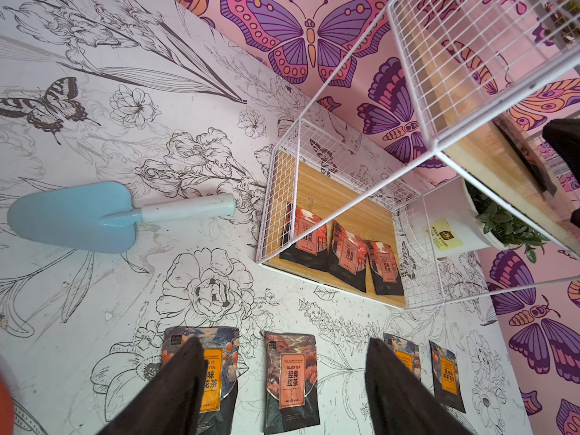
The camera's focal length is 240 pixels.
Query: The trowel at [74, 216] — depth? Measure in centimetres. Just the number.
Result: 22.6
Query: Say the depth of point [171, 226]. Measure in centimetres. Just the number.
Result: 28.0
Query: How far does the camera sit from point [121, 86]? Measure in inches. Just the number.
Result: 12.1
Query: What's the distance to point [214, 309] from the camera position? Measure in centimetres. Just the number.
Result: 27.2
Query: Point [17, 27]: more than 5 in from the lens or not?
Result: yes
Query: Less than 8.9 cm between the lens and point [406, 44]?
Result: no
